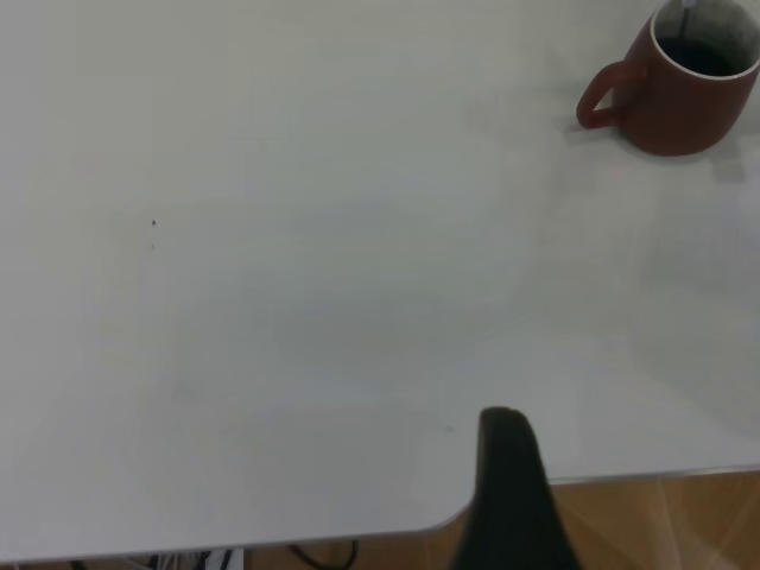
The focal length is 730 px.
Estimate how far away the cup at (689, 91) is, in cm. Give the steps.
Actual size ~ 9.7 cm
Opposite edges: (636, 41), (729, 128)
Size in the image = sqrt((729 - 636)**2 + (128 - 41)**2) = 127 px
Distance = focal length * actual size / size in the image = 730 * 9.7 / 127 = 55.8 cm
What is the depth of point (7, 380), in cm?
49.1
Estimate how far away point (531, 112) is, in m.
0.593
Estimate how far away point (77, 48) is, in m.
0.622
